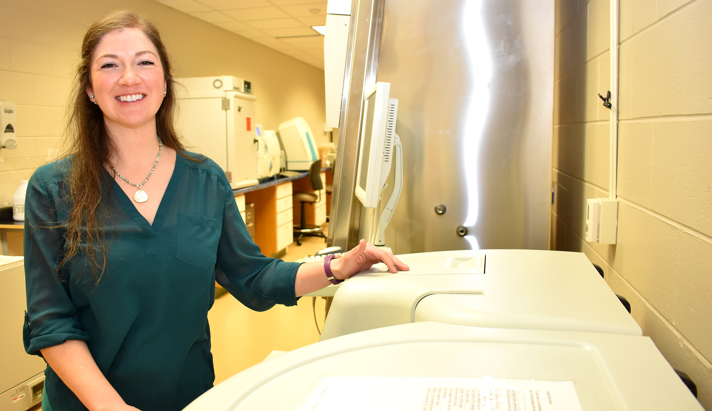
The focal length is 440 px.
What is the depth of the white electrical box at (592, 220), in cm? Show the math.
Edge pixels: (592, 198), (591, 242)
Real size ≈ 11.9 cm
Size in the image = √((592 - 591)² + (242 - 198)²) = 44 px
Depth = focal length · real size / size in the image = 440 · 11.9 / 44 = 119.0 cm
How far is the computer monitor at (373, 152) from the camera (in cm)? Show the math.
Edge pixels: (383, 82), (369, 207)
Real size ≈ 38.6 cm
Size in the image = √((383 - 369)² + (207 - 82)²) = 126 px
Depth = focal length · real size / size in the image = 440 · 38.6 / 126 = 134.8 cm
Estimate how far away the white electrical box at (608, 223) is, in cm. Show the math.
Edge pixels: (607, 198), (607, 243)
Real size ≈ 12.1 cm
Size in the image = 243 - 198 = 45 px
Depth = focal length · real size / size in the image = 440 · 12.1 / 45 = 118.3 cm
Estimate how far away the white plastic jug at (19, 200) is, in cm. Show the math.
Edge pixels: (21, 180), (18, 220)
Real size ≈ 24.3 cm
Size in the image = √((21 - 18)² + (220 - 180)²) = 40 px
Depth = focal length · real size / size in the image = 440 · 24.3 / 40 = 267.3 cm
